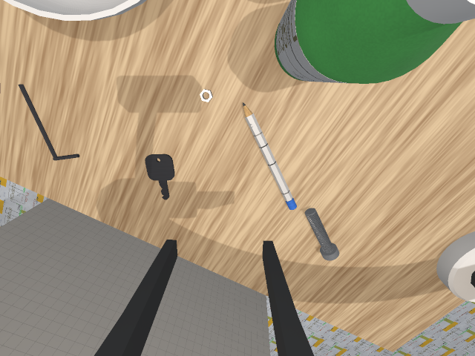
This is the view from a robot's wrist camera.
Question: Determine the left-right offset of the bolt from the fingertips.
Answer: Right 100 millimetres.

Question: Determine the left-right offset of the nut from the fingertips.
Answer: Left 18 millimetres.

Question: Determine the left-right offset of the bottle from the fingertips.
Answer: Right 51 millimetres.

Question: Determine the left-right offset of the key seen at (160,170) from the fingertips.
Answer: Left 66 millimetres.

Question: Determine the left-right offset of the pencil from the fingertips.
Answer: Right 42 millimetres.

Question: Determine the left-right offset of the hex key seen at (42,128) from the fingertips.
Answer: Left 176 millimetres.

